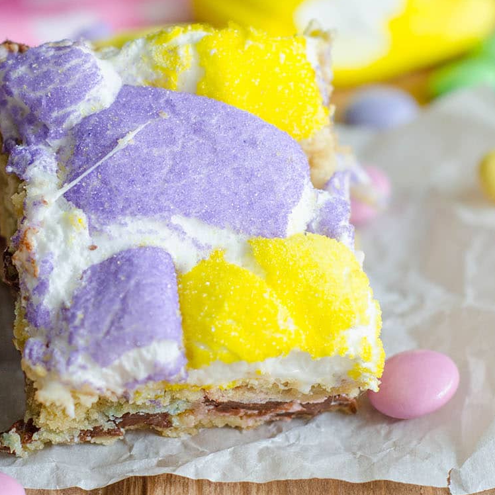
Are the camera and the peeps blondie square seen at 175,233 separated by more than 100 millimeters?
yes

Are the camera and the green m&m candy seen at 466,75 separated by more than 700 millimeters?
no

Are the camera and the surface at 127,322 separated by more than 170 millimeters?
yes

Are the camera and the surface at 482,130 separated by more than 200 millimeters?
yes

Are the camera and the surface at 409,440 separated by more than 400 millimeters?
no

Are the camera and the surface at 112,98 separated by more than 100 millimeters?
yes

